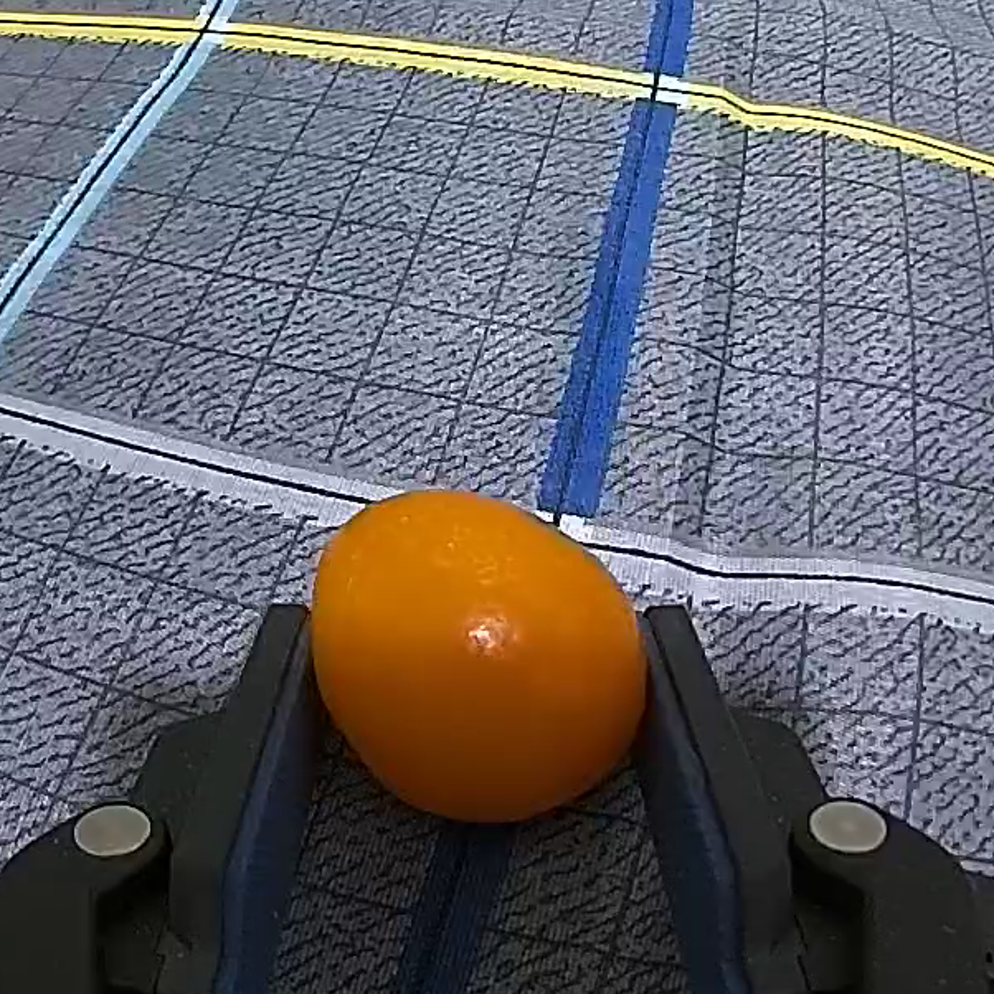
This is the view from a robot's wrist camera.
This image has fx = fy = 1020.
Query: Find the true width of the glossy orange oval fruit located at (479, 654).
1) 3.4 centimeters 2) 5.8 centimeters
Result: 1
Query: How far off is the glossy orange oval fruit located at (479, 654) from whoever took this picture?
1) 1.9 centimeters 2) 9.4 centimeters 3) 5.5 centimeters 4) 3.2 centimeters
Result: 2
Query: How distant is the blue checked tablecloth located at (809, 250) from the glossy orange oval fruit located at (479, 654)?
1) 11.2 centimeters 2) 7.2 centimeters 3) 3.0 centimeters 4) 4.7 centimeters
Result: 1
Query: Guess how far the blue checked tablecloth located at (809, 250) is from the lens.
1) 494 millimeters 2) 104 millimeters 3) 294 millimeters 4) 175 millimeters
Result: 4
